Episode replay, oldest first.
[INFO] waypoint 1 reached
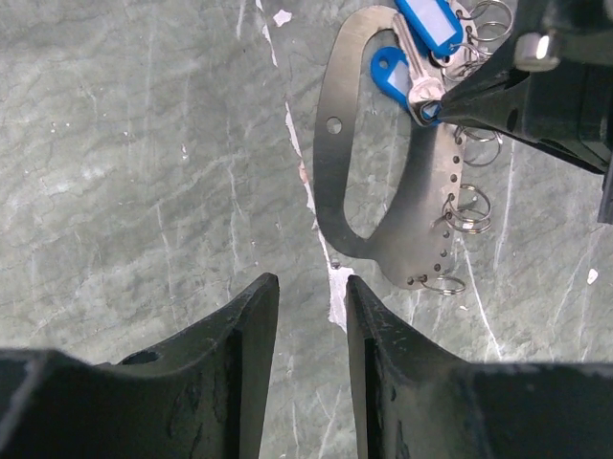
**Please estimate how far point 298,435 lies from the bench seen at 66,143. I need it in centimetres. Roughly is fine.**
17

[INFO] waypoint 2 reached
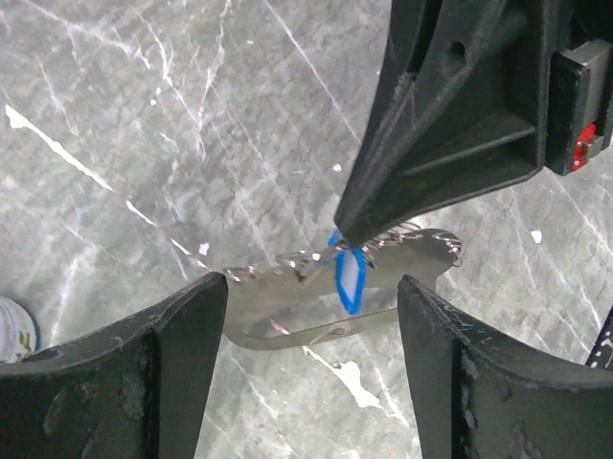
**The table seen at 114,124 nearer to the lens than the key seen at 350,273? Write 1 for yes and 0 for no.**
0

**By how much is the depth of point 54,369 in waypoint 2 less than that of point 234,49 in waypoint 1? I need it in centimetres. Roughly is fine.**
11

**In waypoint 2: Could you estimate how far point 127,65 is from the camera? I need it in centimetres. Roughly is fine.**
32

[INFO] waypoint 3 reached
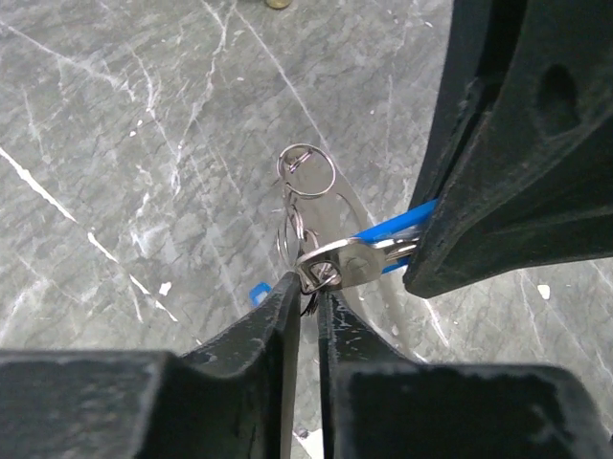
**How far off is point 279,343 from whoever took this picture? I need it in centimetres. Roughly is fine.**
9

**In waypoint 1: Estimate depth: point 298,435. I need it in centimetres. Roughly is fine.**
20

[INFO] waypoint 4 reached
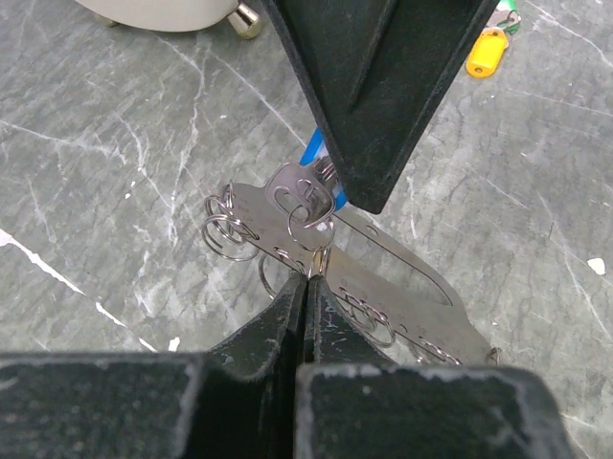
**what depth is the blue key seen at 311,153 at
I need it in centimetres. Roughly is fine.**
15

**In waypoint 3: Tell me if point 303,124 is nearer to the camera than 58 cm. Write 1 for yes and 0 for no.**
1

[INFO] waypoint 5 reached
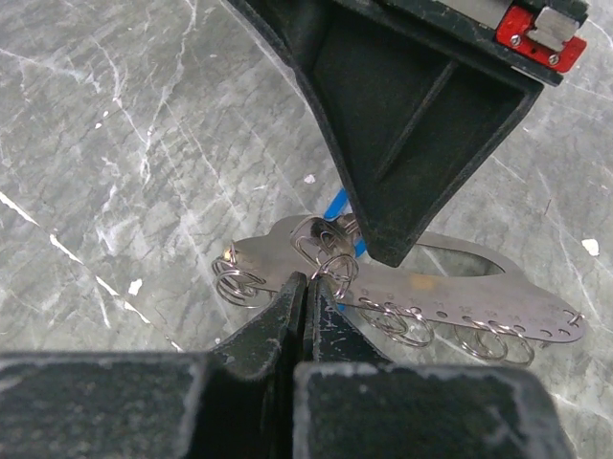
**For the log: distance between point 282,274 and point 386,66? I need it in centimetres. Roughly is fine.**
9

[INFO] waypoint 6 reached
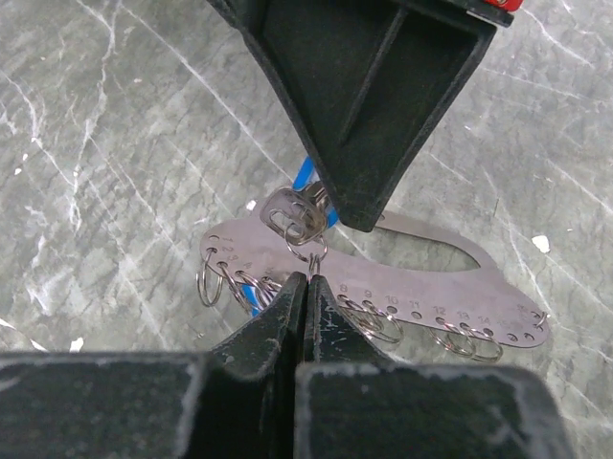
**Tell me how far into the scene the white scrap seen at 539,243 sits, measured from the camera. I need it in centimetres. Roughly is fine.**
22

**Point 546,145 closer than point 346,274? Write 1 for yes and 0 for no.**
0

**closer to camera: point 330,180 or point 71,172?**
point 330,180

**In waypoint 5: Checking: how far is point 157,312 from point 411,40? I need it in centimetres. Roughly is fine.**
17

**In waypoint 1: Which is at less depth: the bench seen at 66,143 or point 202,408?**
point 202,408

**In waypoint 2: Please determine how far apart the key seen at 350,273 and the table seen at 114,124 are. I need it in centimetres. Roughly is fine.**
22

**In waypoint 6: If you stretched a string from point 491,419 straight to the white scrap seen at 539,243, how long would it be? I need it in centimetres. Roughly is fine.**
22

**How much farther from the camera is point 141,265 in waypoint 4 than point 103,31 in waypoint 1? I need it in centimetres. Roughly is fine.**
11

